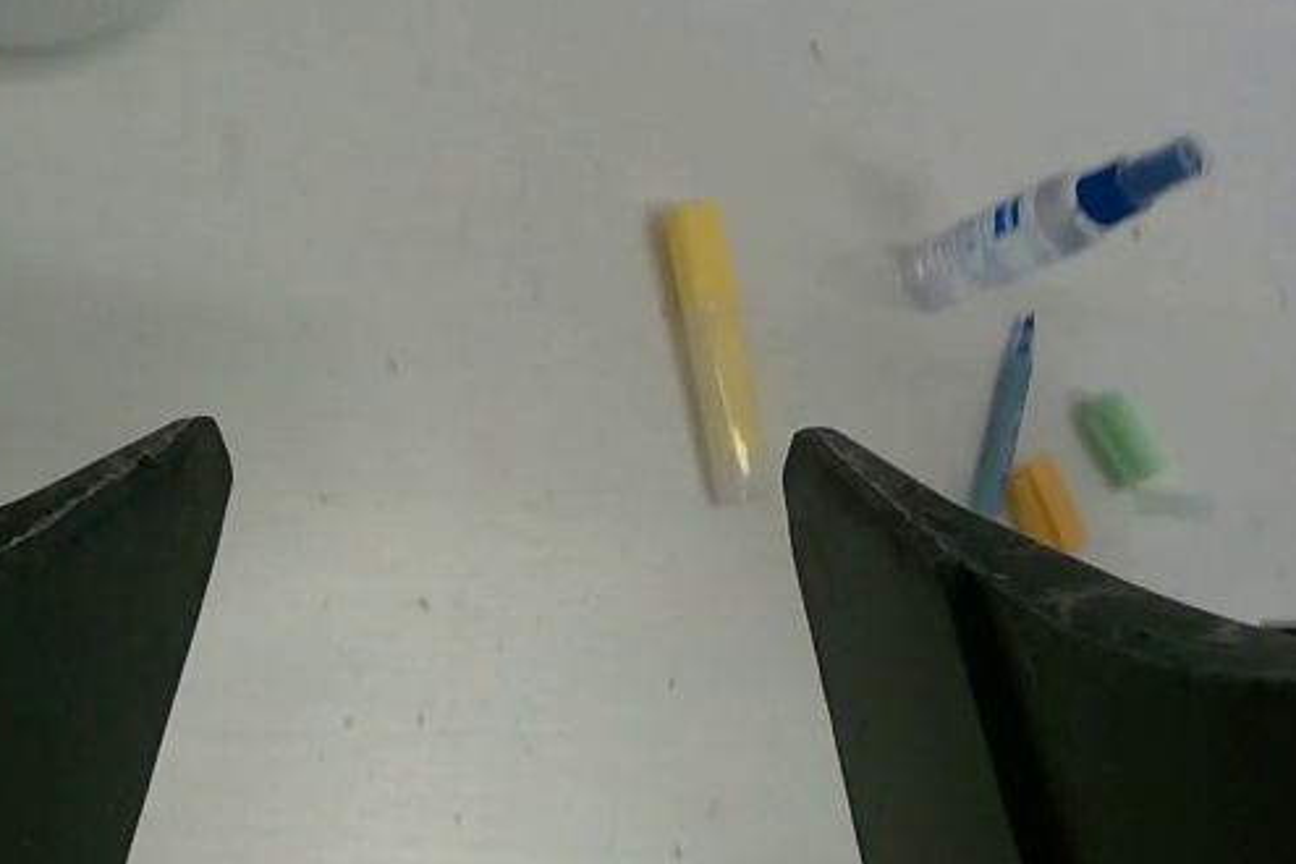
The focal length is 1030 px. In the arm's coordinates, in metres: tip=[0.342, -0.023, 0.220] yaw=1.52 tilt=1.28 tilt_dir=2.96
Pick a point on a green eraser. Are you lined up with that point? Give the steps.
Green eraser: at (1124, 446)
Spot straight below the gripper: (268, 596)
Offset right in the image: about 0.370 m
Offset up in the image: about 0.081 m
Image right, in the arm's axes = (cos(yaw), sin(yaw)) = (cos(1.52), sin(1.52)) = (0.051, 0.999)
Image up, in the arm's axes = (-sin(yaw), cos(yaw)) = (-0.999, 0.051)
Move = offset right * image right + offset up * image up = 0.370 * (0.051, 0.999) + 0.081 * (-0.999, 0.051) = (-0.062, 0.374) m
New position = tip + move = (0.342, -0.023) + (-0.062, 0.374) = (0.280, 0.351) m
Length of the move = sqrt((-0.062)^2 + 0.374^2) = 0.379 m
Lined up (within 0.02 m)? 0.379 >= 0.02, so no
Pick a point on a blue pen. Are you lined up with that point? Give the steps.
Blue pen: at (1019, 354)
Spot straight below the gripper: (268, 596)
Offset right in the image: about 0.321 m
Offset up in the image: about 0.120 m
Image right, in the arm's axes = (cos(yaw), sin(yaw)) = (cos(1.52), sin(1.52)) = (0.051, 0.999)
Image up, in the arm's axes = (-sin(yaw), cos(yaw)) = (-0.999, 0.051)
Move = offset right * image right + offset up * image up = 0.321 * (0.051, 0.999) + 0.120 * (-0.999, 0.051) = (-0.104, 0.327) m
New position = tip + move = (0.342, -0.023) + (-0.104, 0.327) = (0.238, 0.304) m
Length of the move = sqrt((-0.104)^2 + 0.327^2) = 0.343 m
Lined up (within 0.02 m)? 0.343 >= 0.02, so no
